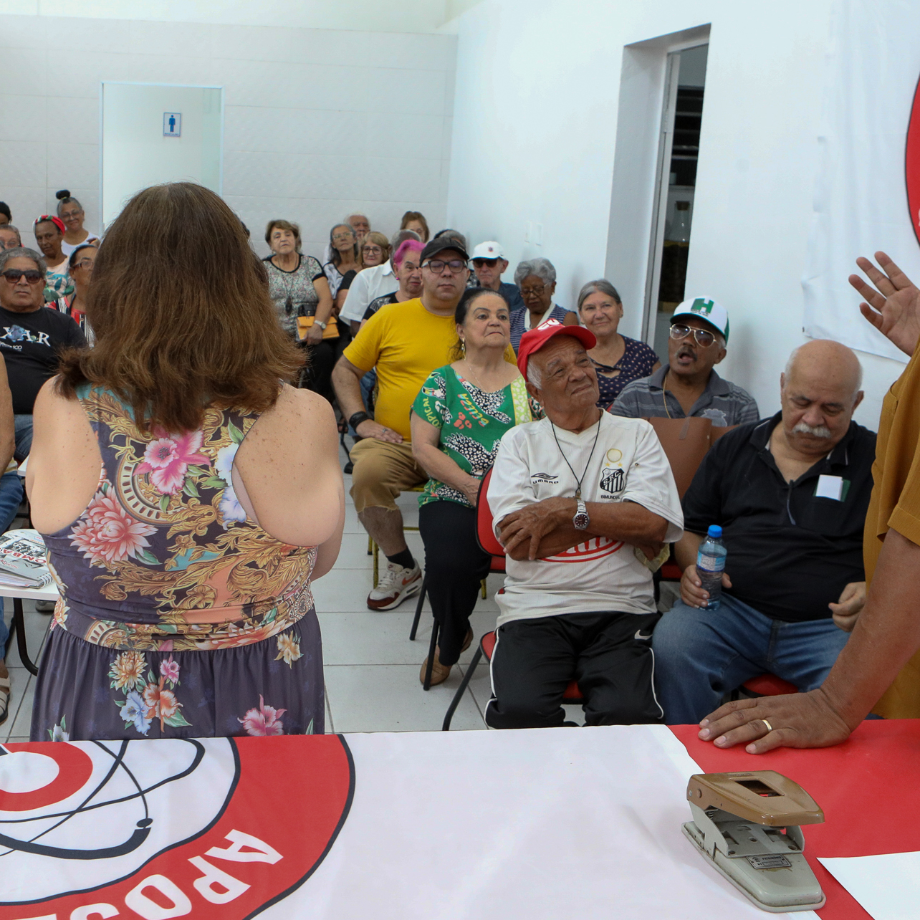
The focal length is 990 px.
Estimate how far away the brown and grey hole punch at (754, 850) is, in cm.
108.3
